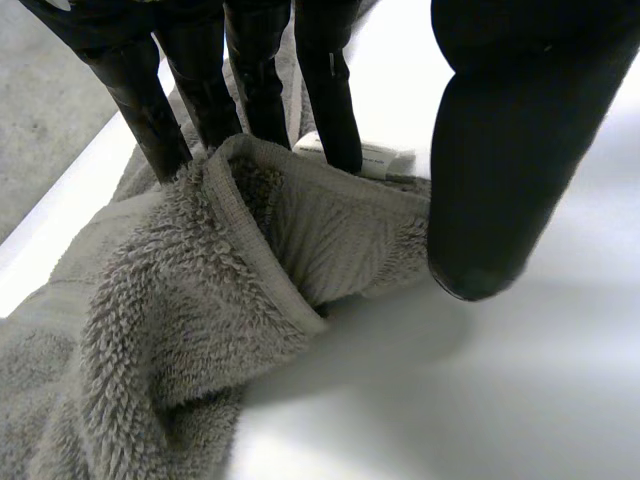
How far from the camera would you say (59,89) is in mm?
703

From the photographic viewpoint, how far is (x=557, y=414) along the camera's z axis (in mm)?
149

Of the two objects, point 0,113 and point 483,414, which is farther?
point 0,113

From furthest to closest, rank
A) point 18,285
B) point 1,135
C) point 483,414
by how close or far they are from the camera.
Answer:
point 1,135 → point 18,285 → point 483,414

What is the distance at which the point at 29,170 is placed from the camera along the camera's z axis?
662 millimetres

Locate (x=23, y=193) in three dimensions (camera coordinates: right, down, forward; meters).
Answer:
(-0.499, -0.084, 0.652)

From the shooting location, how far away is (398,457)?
156 millimetres

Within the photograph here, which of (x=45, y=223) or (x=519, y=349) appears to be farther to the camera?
(x=45, y=223)

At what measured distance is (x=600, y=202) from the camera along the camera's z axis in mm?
200

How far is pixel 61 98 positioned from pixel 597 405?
0.865 metres

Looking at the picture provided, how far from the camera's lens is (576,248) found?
18.9 centimetres

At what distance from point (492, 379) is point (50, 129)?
2.637 ft

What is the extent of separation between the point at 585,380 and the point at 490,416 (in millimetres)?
40

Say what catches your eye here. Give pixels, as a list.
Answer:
- small white label (371, 157)

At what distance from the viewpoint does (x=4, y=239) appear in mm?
631

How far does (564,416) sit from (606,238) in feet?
0.298

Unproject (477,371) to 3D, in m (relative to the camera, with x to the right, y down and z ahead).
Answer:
(0.067, 0.055, 0.168)

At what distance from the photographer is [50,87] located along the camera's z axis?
0.692 metres
